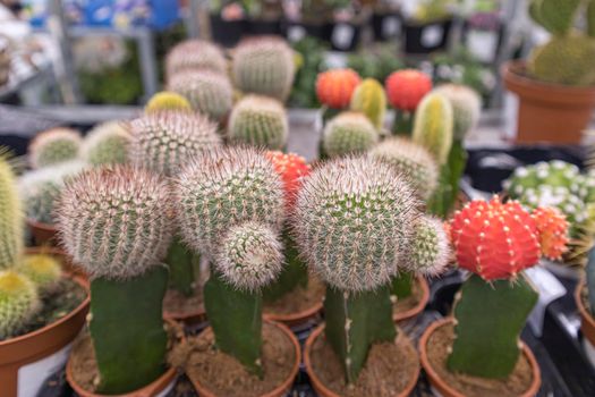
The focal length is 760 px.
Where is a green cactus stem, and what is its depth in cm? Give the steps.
Position in the image: (490, 326)
Opposite edges: (473, 376), (507, 280)
Size in the image = sqrt((507 - 473)**2 + (376 - 280)**2) = 102 px
True size ~ 5.2 cm
Depth = focal length * true size / size in the image = 760 * 5.2 / 102 = 38.7 cm
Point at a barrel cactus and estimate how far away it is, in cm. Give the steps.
Position in the image: (264, 67)
Opposite edges: (235, 50), (292, 83)
Size in the image = sqrt((292 - 235)**2 + (83 - 50)**2) = 66 px
True size ~ 5.0 cm
Depth = focal length * true size / size in the image = 760 * 5.0 / 66 = 57.6 cm
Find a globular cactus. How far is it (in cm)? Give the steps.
Position in the image: (116, 221)
Opposite edges: (59, 227), (170, 216)
Size in the image = sqrt((170 - 59)**2 + (227 - 216)**2) = 112 px
True size ~ 5.4 cm
Depth = focal length * true size / size in the image = 760 * 5.4 / 112 = 36.6 cm
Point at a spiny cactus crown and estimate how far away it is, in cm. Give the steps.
Position in the image: (355, 222)
Opposite edges: (351, 157), (358, 290)
Size in the image = sqrt((358 - 351)**2 + (290 - 157)**2) = 133 px
True size ~ 6.1 cm
Depth = focal length * true size / size in the image = 760 * 6.1 / 133 = 34.9 cm
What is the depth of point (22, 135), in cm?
70.2
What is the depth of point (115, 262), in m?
0.37
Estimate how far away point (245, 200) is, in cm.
35.2
